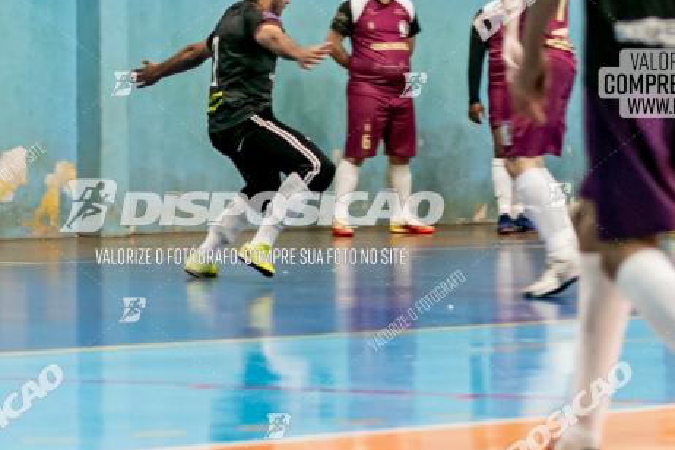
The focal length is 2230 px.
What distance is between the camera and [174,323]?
1131 cm

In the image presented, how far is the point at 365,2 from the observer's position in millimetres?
20464

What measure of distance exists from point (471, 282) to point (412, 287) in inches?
22.7

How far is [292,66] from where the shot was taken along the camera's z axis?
69.0ft

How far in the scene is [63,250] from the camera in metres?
17.7

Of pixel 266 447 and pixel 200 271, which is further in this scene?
pixel 200 271

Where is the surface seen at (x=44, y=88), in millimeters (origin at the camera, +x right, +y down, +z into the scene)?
(-2547, -1188, 19374)

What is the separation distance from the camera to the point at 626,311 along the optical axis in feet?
19.8

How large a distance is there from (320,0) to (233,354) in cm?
1156

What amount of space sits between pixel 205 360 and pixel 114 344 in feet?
2.79

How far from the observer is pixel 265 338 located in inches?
415

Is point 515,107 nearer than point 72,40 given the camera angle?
Yes

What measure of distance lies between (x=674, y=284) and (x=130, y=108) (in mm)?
14339

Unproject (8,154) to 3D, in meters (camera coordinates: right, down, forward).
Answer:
(-2.83, -0.61, 19.10)

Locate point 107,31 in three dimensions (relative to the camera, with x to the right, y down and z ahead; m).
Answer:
(-2.01, -1.69, 19.49)

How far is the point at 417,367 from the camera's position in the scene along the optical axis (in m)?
9.32

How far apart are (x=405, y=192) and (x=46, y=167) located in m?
3.57

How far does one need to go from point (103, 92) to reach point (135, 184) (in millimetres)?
921

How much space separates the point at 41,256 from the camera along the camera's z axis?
55.6 ft

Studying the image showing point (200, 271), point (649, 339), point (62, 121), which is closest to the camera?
point (649, 339)

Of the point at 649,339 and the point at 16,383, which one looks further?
the point at 649,339

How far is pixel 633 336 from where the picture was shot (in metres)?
10.8

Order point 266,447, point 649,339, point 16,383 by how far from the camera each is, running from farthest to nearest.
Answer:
1. point 649,339
2. point 16,383
3. point 266,447
